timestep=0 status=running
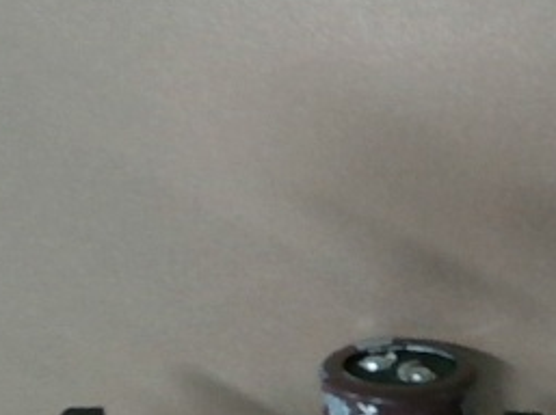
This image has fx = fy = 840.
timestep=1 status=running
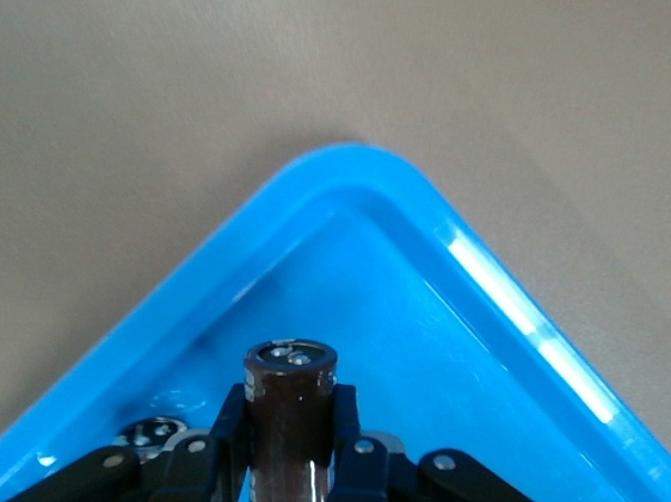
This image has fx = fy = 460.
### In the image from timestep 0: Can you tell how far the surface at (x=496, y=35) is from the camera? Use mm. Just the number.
154

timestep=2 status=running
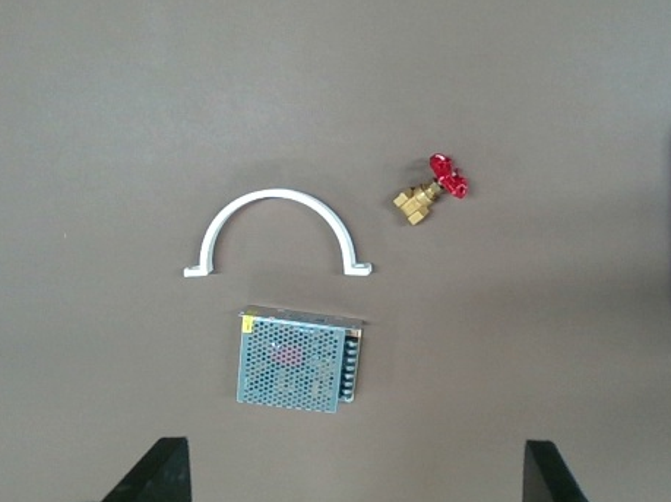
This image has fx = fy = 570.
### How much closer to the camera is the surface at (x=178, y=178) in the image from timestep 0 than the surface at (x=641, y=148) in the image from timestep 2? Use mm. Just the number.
390

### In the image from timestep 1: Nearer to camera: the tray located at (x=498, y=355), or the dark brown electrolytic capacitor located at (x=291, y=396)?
dark brown electrolytic capacitor

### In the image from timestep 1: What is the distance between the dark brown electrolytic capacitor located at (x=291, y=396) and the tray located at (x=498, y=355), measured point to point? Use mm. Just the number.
100

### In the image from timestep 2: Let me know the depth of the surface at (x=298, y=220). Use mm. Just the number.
621

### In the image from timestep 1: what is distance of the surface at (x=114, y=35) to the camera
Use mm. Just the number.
184

